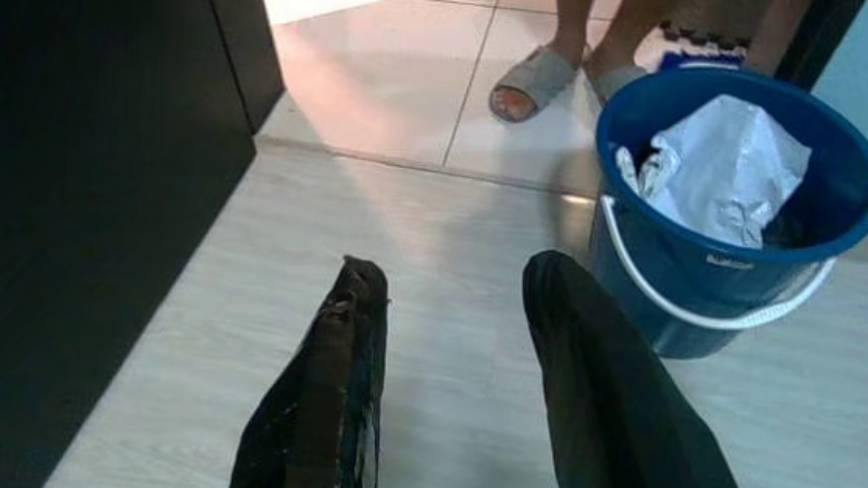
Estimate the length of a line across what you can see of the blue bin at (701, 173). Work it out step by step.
True size ≈ 29.7 cm
Edge pixels: (629, 85), (805, 299)
Apparent size = √((805 - 629)² + (299 - 85)²) = 277 px
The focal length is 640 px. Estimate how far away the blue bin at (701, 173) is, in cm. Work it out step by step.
Depth = focal length × true size / apparent size = 640 × 29.7 / 277 = 68.6 cm
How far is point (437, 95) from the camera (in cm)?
117.2
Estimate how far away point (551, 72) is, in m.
1.12
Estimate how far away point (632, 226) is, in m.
0.67
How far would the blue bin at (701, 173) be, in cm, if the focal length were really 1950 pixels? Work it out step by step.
Depth = focal length × true size / apparent size = 1950 × 29.7 / 277 = 209.1 cm
